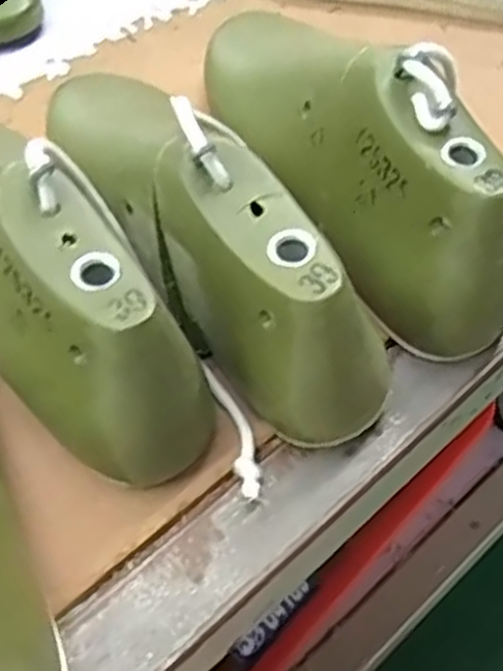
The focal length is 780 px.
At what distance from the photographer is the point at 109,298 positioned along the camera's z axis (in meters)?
0.264

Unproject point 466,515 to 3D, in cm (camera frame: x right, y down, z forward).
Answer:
(20.0, 16.7, 70.7)

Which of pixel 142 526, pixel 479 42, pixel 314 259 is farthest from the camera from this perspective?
pixel 479 42

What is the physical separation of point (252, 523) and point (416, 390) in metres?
0.092

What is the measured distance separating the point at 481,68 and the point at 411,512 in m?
0.399

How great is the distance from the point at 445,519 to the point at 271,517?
17.74 inches

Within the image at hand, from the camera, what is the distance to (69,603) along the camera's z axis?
0.952ft

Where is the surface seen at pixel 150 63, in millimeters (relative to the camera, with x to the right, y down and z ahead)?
(-59, -161, 477)

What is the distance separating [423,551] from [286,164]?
44.4 centimetres

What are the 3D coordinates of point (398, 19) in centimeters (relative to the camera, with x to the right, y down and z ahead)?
(9.4, -20.0, 49.9)

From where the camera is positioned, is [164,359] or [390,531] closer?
[164,359]

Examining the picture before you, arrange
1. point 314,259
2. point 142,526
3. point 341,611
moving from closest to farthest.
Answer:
point 314,259
point 142,526
point 341,611

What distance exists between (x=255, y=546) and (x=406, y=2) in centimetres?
37.7

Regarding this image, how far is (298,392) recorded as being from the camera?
0.943ft

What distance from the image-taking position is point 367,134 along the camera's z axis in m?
0.320

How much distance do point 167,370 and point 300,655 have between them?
0.445 meters

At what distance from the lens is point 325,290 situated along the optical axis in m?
0.258

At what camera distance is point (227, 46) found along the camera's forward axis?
18.28 inches

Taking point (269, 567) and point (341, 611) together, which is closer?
point (269, 567)

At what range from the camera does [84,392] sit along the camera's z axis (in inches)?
11.28

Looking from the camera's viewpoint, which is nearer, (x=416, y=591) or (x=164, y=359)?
(x=164, y=359)

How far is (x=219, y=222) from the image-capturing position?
0.281 m

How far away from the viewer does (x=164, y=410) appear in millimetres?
284
